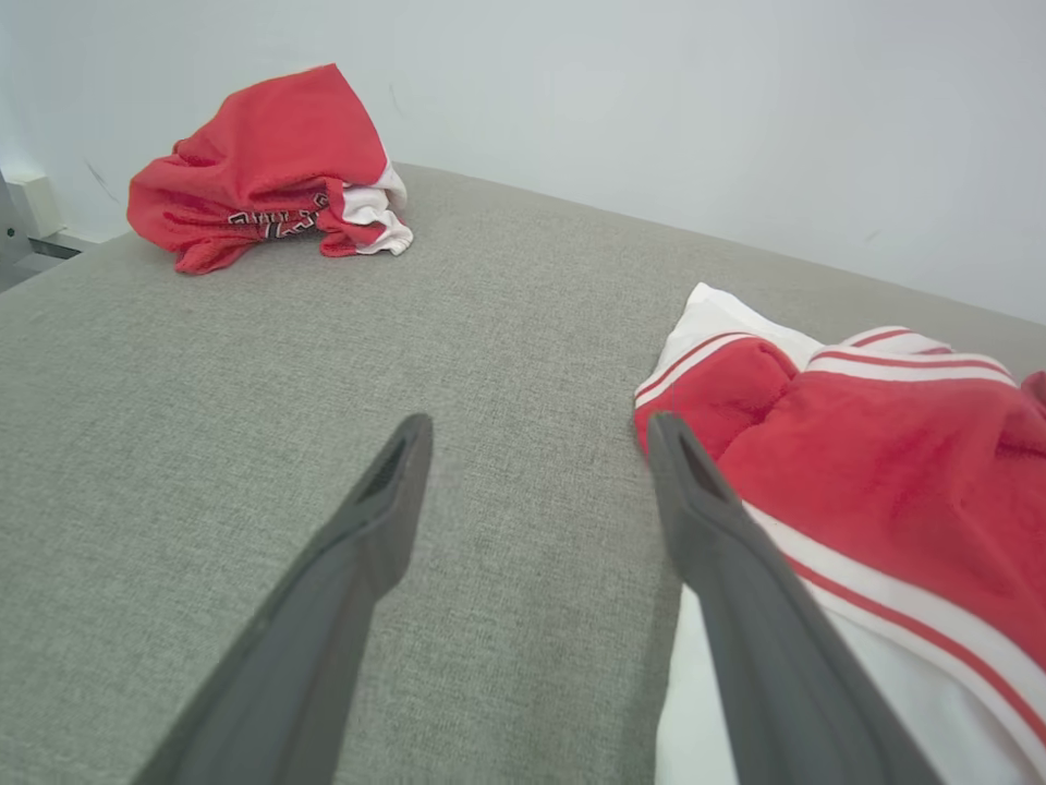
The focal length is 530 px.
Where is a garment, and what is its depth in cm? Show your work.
Pixel: (278, 172)
Endpoints: (130, 182), (386, 156)
Size in the image = √((386 − 130)² + (182 − 156)²) = 257 px
Real size ≈ 14.5 cm
Depth = focal length × real size ÷ size in the image = 530 × 14.5 ÷ 257 = 29.9 cm
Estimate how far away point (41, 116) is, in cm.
69.3
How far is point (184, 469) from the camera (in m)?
0.19
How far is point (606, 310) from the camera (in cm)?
29.8
